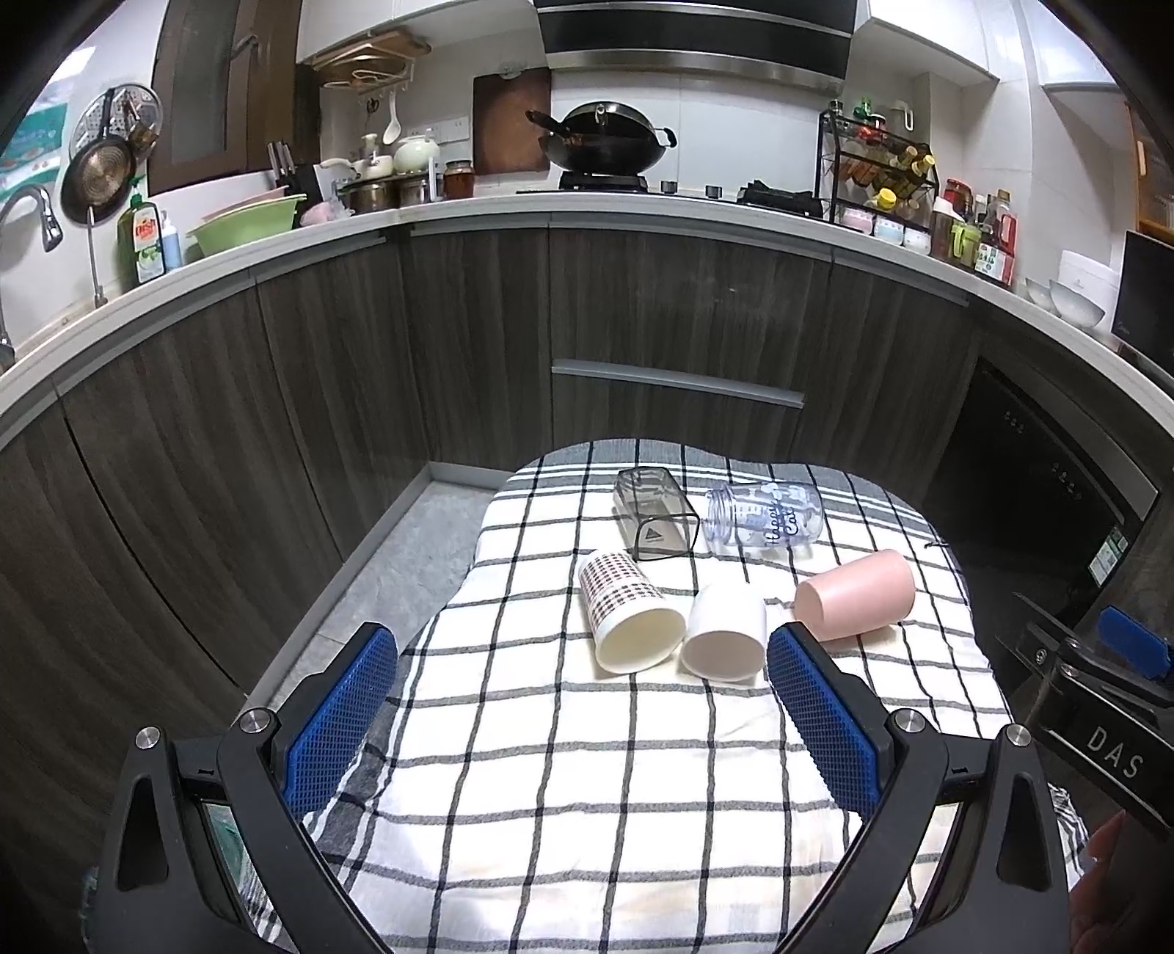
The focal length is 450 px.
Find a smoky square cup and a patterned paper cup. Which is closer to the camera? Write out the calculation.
Smoky square cup: at (655, 514), depth: about 50.5 cm
Patterned paper cup: at (628, 613), depth: about 31.3 cm
Comparison: 31.3 < 50.5
Answer: patterned paper cup
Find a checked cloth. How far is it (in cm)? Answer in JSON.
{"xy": [558, 771], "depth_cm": 27.5}
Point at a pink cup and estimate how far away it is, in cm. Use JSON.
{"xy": [859, 595], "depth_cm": 33.2}
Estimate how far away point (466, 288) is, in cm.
94.1
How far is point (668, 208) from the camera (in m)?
0.721
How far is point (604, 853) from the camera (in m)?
0.225
